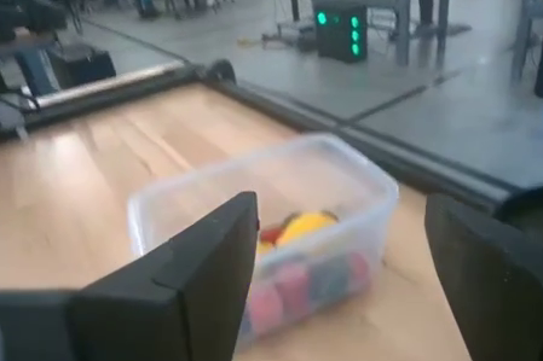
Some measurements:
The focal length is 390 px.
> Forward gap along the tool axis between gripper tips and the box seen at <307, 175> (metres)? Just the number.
0.243
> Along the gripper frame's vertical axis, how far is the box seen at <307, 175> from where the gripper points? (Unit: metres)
0.096 down
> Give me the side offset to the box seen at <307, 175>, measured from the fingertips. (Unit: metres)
0.013 left
